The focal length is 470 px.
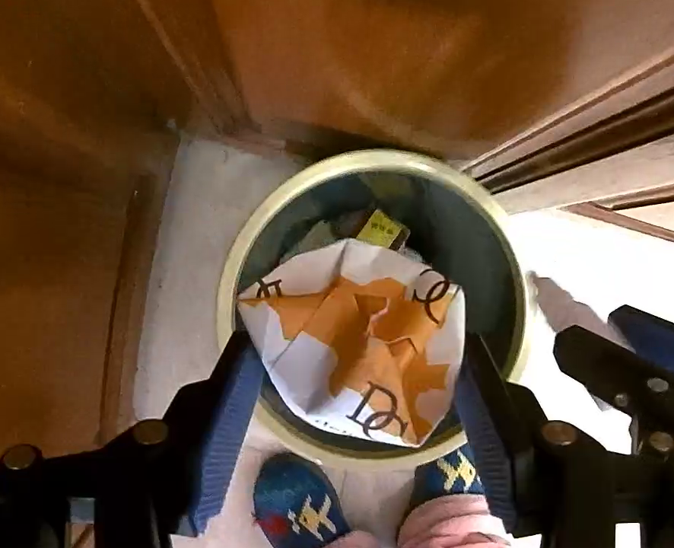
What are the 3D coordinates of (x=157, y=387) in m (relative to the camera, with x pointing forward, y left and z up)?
(0.535, 0.218, -0.142)

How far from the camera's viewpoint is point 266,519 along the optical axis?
0.52 meters

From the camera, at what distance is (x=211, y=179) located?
52.7 centimetres

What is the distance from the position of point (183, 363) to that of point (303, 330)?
1.508 ft

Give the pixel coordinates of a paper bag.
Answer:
(357,347)

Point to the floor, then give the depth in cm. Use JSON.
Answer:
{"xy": [189, 271], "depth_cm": 53.2}

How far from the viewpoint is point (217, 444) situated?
86 millimetres

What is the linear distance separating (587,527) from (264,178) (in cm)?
51.3

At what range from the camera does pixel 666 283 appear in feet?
1.94

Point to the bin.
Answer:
(498, 297)

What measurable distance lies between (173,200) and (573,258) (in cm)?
52.0

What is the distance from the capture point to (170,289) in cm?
53.1

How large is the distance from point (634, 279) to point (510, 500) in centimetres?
65.4

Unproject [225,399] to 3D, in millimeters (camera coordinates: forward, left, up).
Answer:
(97, 24, -27)

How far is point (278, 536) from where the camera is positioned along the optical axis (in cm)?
51.1

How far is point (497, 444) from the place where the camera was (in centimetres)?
8.2

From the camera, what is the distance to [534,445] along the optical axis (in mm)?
75
